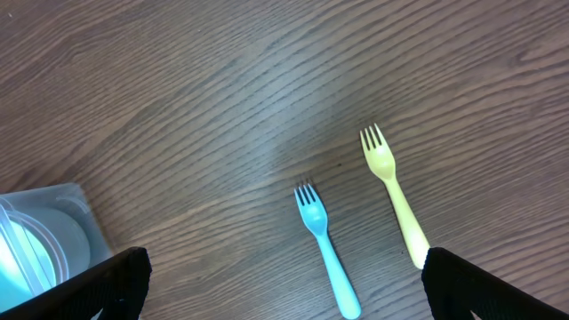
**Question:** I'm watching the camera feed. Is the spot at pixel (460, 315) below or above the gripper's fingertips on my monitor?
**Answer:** below

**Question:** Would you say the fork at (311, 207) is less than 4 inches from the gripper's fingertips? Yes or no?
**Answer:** no

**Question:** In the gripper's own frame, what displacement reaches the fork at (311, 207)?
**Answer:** right: 1.1 inches, down: 3.8 inches, forward: 6.9 inches

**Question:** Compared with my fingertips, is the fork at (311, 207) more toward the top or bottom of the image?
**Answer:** top

